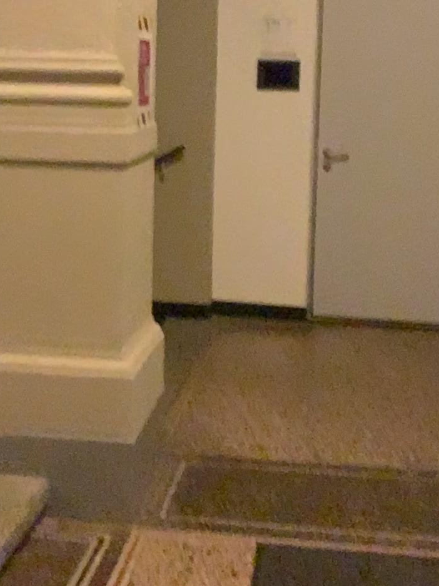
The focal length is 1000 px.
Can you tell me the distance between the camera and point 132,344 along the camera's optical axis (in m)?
3.29

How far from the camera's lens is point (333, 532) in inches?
131

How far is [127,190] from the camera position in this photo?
3.17 metres

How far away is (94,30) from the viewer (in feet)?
10.2

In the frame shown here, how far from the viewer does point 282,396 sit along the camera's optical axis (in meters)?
4.44

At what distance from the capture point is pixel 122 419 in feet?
11.0

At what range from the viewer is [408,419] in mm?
4279

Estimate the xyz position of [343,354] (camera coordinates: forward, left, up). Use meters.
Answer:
(5.01, -0.61, -0.30)

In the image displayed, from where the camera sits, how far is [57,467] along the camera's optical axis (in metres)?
3.33

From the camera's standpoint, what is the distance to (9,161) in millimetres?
3192

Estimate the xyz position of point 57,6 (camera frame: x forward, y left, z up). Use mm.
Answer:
(3118, 523, 914)
